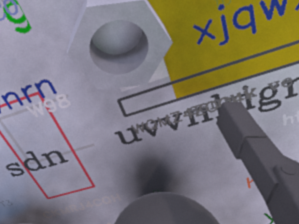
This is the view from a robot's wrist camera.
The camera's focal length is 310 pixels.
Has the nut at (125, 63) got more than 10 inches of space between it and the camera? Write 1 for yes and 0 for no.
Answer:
0
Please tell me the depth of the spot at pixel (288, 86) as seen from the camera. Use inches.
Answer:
approximately 7.1 inches
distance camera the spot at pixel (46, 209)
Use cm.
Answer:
approximately 21.7 centimeters
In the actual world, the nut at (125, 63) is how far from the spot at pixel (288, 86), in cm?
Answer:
approximately 8.9 centimeters
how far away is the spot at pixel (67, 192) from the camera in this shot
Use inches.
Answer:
approximately 8.2 inches
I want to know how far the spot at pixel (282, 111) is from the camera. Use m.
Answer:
approximately 0.191 meters
